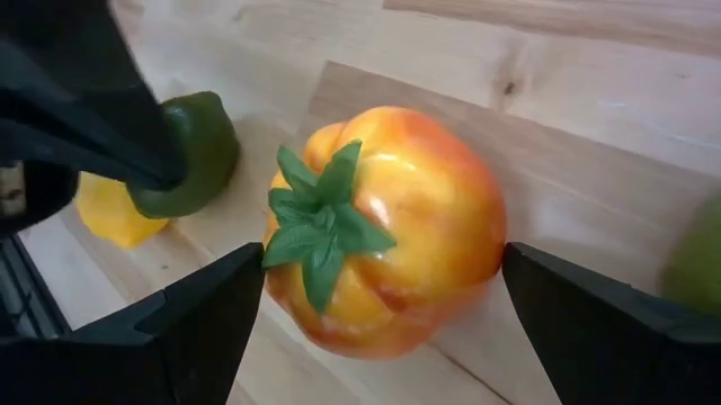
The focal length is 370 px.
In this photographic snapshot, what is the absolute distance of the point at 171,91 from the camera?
0.878ft

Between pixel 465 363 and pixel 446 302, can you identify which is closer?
pixel 446 302

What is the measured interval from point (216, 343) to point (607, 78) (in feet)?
0.46

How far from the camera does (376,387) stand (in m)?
0.16

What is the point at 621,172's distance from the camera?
0.384ft

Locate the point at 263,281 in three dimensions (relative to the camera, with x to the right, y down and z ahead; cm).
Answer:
(-2.8, 2.4, 10.6)

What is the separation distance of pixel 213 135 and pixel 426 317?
148 millimetres

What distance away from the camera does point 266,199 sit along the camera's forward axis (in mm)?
204

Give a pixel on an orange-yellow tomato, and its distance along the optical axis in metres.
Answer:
(393,259), 0.095 metres

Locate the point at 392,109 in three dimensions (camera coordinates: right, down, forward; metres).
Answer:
(0.011, -0.028, 0.115)

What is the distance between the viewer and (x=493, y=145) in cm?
13.9

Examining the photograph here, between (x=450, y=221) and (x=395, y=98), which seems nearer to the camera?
(x=450, y=221)

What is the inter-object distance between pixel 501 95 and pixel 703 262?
8.1 centimetres

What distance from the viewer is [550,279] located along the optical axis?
8.5 cm

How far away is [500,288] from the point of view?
13.4 centimetres

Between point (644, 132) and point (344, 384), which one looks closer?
point (644, 132)

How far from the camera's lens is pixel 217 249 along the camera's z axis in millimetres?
223

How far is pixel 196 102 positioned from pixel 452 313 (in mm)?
167
